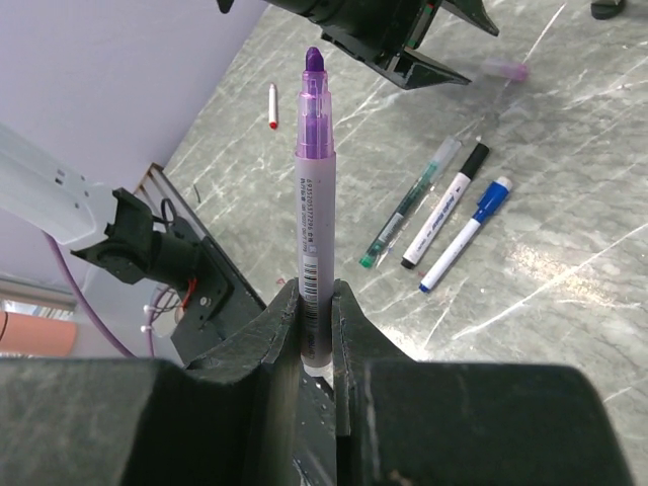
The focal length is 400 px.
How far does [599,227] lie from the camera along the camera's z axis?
0.881 ft

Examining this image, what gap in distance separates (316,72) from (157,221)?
0.49m

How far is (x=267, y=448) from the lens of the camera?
2.85 inches

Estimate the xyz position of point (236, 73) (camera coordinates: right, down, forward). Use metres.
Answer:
(-0.161, -0.284, 0.670)

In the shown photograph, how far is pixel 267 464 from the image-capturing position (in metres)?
0.07

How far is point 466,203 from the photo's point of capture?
0.34m

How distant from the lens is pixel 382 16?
0.919 feet

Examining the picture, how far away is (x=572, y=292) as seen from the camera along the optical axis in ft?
0.87

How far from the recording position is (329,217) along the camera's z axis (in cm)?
11.2

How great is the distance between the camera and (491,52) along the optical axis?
0.37 meters

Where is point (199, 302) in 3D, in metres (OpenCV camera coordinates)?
(-0.165, 0.077, 0.499)

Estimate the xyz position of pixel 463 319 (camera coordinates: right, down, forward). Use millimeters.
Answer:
(101, 60, 304)

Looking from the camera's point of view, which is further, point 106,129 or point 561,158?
point 106,129

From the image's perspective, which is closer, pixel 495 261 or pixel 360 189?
pixel 495 261

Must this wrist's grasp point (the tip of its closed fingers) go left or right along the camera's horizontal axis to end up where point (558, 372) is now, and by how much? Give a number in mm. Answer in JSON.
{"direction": "right", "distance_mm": 24}

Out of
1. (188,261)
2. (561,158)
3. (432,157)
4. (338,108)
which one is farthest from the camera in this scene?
(188,261)

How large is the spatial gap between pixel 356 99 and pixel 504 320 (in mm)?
299

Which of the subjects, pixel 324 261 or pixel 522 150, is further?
pixel 522 150

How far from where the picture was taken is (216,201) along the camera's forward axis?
573mm

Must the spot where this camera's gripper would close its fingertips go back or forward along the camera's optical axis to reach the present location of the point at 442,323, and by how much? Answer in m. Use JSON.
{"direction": "forward", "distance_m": 0.163}

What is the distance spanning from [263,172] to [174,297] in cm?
21.1

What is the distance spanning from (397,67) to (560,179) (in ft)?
0.49

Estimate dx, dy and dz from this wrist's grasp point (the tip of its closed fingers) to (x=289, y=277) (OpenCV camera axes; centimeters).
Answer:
(-4.1, 2.2, 28.3)

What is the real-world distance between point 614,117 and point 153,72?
25.99 inches

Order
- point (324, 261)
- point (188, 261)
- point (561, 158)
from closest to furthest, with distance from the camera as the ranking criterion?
point (324, 261) < point (561, 158) < point (188, 261)

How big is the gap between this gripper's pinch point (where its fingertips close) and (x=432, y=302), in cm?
19.7

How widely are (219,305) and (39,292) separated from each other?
1.462 feet
